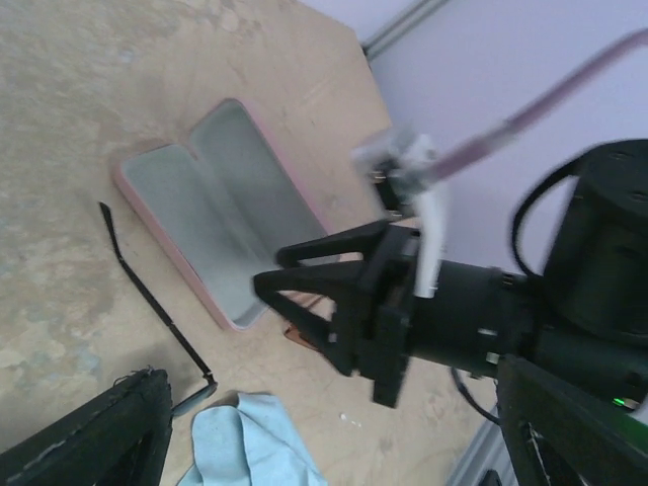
Q: Is the light blue cloth located at 248,444 rightward of where the gripper currently is?
A: No.
Q: Determine the axial distance between the fingertips and the light blue cloth located at 248,444. Report lengths in cm.
A: 12.9
Q: Which vertical way does the arm shift, in its camera's picture, to aim straight at the light blue cloth located at 248,444?
A: down
